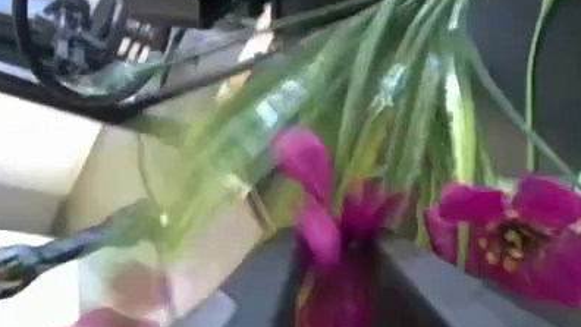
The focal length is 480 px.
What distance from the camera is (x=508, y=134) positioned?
1.708 ft

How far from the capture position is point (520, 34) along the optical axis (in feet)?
1.785

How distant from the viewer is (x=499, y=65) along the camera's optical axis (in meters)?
0.556

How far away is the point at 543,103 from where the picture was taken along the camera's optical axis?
498 millimetres

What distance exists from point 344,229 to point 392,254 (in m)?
0.021

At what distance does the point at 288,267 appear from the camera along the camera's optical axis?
83mm

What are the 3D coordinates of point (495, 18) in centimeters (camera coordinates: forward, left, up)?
(58.0, -25.1, 17.7)

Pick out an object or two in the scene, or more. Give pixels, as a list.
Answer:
- blossoms [338,233]

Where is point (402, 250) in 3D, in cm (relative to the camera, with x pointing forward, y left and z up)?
(9.1, -2.2, -1.7)

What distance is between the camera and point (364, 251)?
0.108m

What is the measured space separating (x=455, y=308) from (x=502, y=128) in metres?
0.513

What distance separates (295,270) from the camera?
0.290 feet

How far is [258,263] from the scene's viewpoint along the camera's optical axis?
84 millimetres
